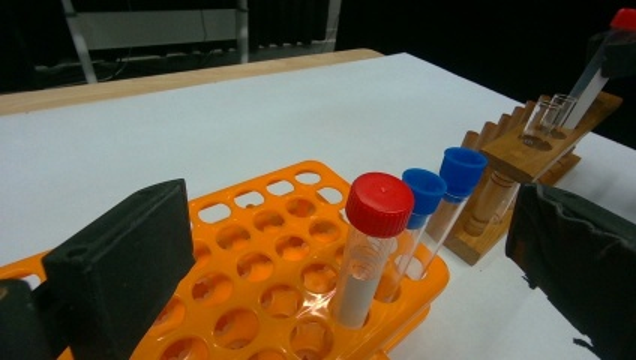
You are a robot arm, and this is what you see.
Question: Teleop here, how wide is the red cap near 380,201 so I can set the jaws?
Answer: It's about 19 millimeters across.

Question: What distance is the wooden peg rack near 519,164 from the camera at?
Answer: I'd say 197 millimeters.

Question: What is the depth value of the red cap near 380,201?
Answer: Its depth is about 100 millimeters.

Question: Say the depth of the orange rack near 246,311.
Answer: Somewhere near 144 millimeters.

